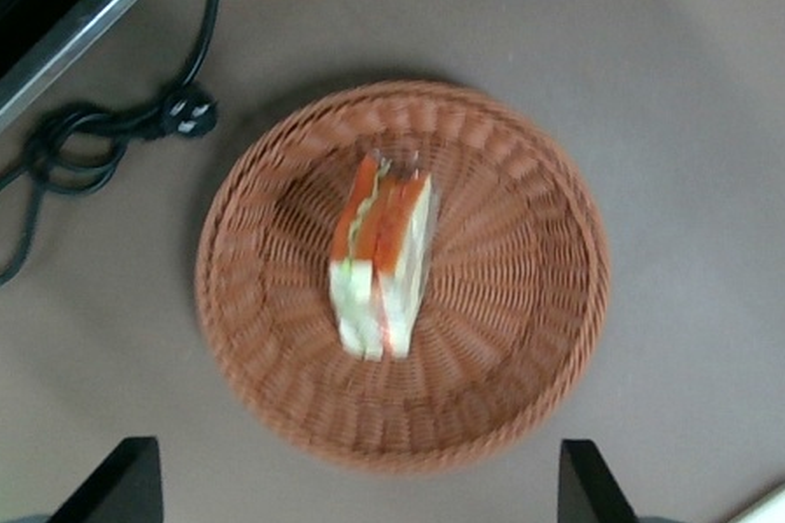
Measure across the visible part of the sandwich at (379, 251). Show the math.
True span ≈ 14.7 cm
Endpoints: (362, 357), (394, 165)
Span in pixels = sqrt((394 - 362)^2 + (357 - 165)^2) = 195 px
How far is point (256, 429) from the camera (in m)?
0.560
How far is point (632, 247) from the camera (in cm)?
54.0
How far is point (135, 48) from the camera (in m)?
0.479
